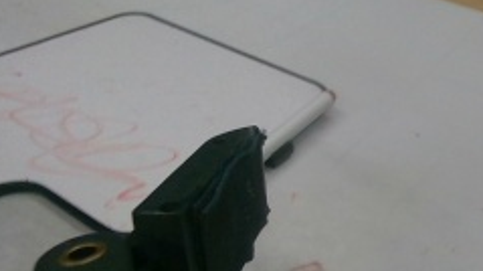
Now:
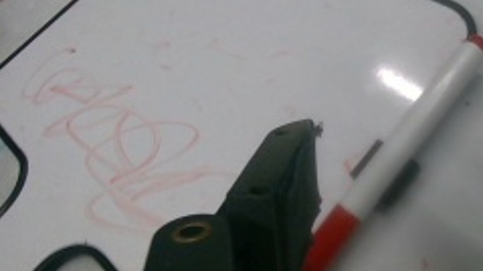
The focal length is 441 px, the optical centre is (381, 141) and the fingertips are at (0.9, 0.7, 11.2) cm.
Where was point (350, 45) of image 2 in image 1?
[249, 92]
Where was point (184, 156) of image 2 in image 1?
[125, 137]
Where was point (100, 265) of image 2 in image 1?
[36, 197]
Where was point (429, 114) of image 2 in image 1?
[299, 123]
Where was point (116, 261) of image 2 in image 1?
[57, 191]
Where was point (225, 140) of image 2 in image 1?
[159, 131]
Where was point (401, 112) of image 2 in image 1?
[280, 122]
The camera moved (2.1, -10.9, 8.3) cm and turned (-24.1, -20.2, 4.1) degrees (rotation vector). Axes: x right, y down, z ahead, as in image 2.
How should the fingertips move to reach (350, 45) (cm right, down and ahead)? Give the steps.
In image 1: (249, 92)
Lens distortion: small
Corrected for the turn = (249, 92) rotated by (24.1, 20.2, -4.1) degrees = (393, -107)
Shift in y = -107 − 45 = -152 px
Pixels from centre = -107 − 141 = -248 px
Depth = (focal length × move down − pixels from centre × move ahead) ÷ shift = (441 × (-10.9) − (-248) × 8.3) ÷ (-152) = (-4806.9 − (-2058.4)) ÷ (-152) = -2748.5 ÷ (-152) = 18.1 cm
Right of the camera = (x − centre x) × depth ÷ focal length = (350 − 381) × 18.1 ÷ 441 = -1.3 cm
Down from the camera = (y − centre y) × depth ÷ focal length = (45 − 141) × 18.1 ÷ 441 = -3.9 cm
From the fingertips = (right, down, depth) − fingertips = (-1.3, -3.9, 18.1) − (0.9, 0.7, 11.2) = (-2.2, -4.6, 6.9) cm
If I closed now, would that point be between the fingertips? no
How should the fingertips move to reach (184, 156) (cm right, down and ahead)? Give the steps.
In image 1: (125, 137)
Lens distortion: small
Corrected for the turn = (125, 137) rotated by (24.1, 20.2, -4.1) degrees = (287, -36)
Shift in y = -36 − 156 = -192 px
Pixels from centre = -36 − 141 = -177 px
Depth = (focal length × move down − pixels from centre × move ahead) ÷ shift = (441 × (-10.9) − (-177) × 8.3) ÷ (-192) = (-4806.9 − (-1469.1)) ÷ (-192) = -3337.8 ÷ (-192) = 17.4 cm
Right of the camera = (x − centre x) × depth ÷ focal length = (184 − 381) × 17.4 ÷ 441 = -7.8 cm
Down from the camera = (y − centre y) × depth ÷ focal length = (156 − 141) × 17.4 ÷ 441 = 0.6 cm
From the fingertips = (right, down, depth) − fingertips = (-7.8, 0.6, 17.4) − (0.9, 0.7, 11.2) = (-8.7, -0.1, 6.2) cm
If I closed now, would that point be between the fingertips? no
